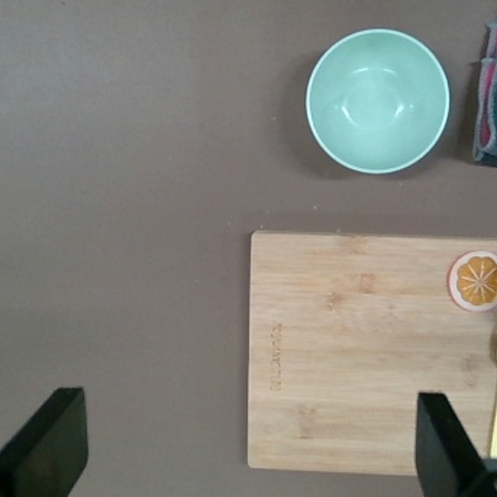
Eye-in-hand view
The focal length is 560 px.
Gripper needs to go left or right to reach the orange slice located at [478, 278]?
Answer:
right
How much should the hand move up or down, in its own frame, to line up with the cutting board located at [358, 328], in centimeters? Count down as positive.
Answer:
10
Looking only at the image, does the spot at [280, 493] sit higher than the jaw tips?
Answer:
No
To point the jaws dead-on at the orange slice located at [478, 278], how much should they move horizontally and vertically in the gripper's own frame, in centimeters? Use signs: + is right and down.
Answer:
(19, 5)
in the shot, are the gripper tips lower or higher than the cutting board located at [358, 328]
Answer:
Lower
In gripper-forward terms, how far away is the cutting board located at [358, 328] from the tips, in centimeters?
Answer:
36
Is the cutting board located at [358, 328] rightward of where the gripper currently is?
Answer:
Yes
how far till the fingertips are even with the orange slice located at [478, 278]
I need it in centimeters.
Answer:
35
